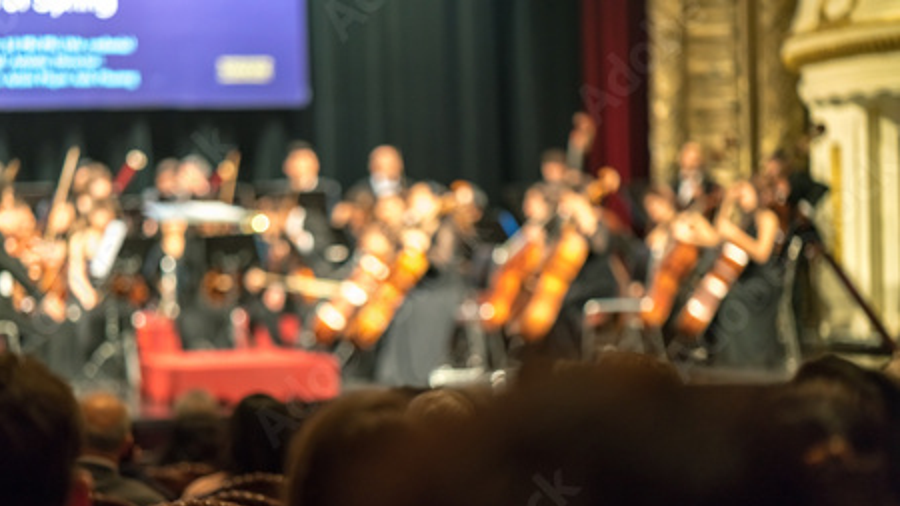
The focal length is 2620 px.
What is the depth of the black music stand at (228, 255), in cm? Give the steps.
Opposite edges: (204, 254), (259, 254)
True size ~ 27.1 cm
Apparent size = 259 - 204 = 55 px
Depth = focal length * true size / apparent size = 2620 * 27.1 / 55 = 1290.9 cm
